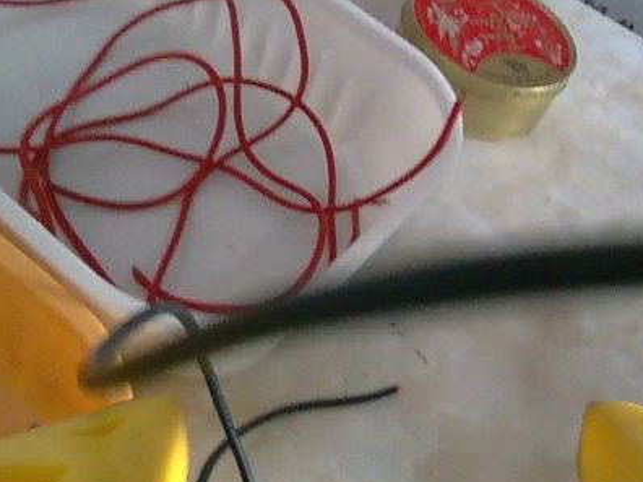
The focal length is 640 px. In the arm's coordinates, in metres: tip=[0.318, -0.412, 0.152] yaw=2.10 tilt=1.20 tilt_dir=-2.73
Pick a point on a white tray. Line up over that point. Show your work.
White tray: pixel (421, 104)
Where the gripper would land: below the picture
Error right in the picture ≈ 0.038 m
Error up in the picture ≈ 0.168 m
Picture right, in the arm's axes = (cos(yaw), sin(yaw)) = (cos(2.10), sin(2.10)) = (-0.505, 0.863)
Picture up, in the arm's axes = (-sin(yaw), cos(yaw)) = (-0.863, -0.505)
Move = error right × picture right + error up × picture up = 0.038 × (-0.505, 0.863) + 0.168 × (-0.863, -0.505) = (-0.164, -0.052) m
Goal = tip + move = (0.318, -0.412) + (-0.164, -0.052) = (0.154, -0.464) m
Distance to move = √((-0.164)² + (-0.052)²) = 0.172 m
Already lined up (within 0.02 m)? 0.172 ≥ 0.02, so no
